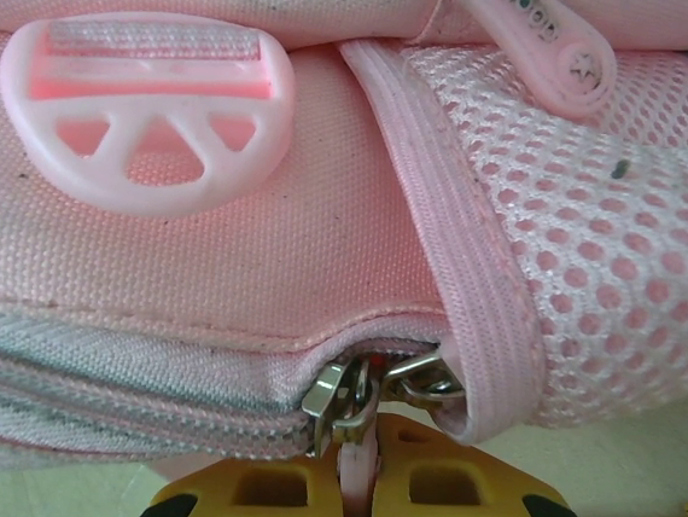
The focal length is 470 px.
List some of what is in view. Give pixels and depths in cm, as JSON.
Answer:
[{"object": "pink buckle", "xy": [143, 114], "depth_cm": 6.7}, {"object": "metal slider", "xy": [333, 401], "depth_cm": 6.7}]

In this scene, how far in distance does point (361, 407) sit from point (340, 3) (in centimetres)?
6.4

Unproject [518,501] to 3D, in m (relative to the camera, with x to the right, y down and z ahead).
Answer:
(0.023, 0.032, 0.060)

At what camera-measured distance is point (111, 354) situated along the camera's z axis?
0.209 feet

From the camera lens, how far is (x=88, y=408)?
0.209ft

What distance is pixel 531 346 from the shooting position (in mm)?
63

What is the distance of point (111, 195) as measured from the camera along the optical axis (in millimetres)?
63

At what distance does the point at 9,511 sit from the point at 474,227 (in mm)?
317

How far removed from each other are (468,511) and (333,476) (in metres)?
0.020

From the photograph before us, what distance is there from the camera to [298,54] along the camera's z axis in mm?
84

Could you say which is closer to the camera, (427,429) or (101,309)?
(101,309)

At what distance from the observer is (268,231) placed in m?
0.071

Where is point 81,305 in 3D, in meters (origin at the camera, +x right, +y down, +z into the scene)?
(-0.034, 0.006, 0.062)

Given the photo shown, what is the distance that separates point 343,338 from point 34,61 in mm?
58

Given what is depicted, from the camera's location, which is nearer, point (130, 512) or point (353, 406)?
point (353, 406)

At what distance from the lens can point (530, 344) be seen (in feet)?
0.207

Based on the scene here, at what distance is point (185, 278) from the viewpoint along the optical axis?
67mm

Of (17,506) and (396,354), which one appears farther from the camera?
(17,506)
